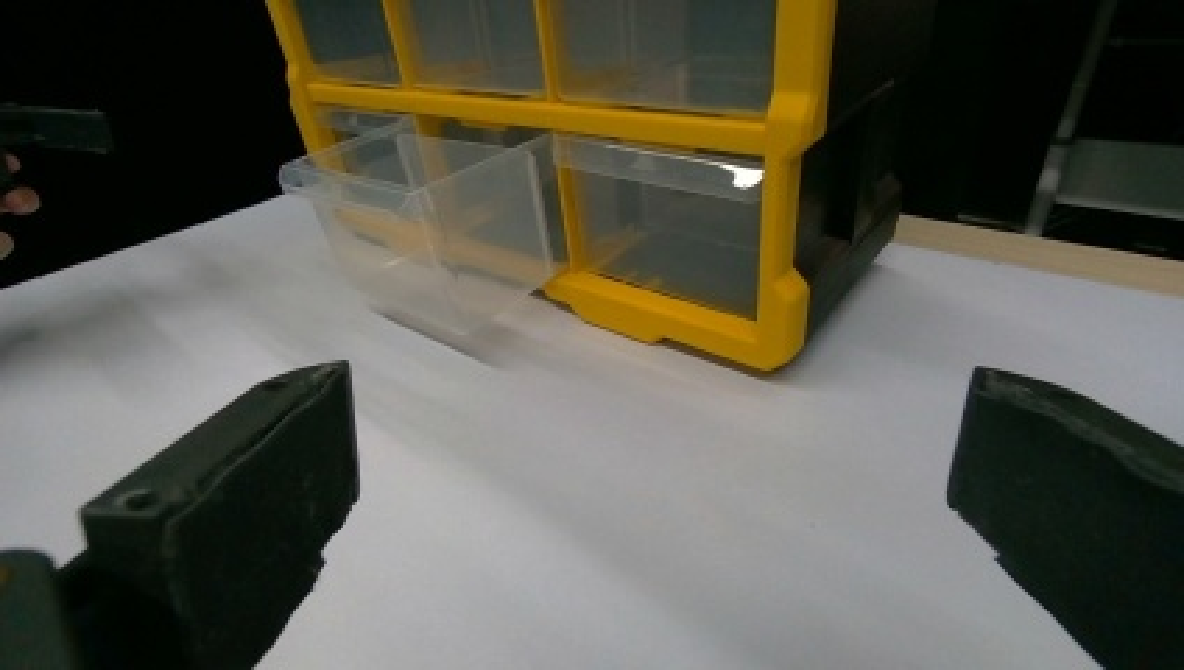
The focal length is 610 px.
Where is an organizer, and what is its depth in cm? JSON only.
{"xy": [688, 118], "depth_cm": 25.7}
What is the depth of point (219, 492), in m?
0.06
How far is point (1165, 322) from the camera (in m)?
0.29
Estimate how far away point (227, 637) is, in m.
0.06
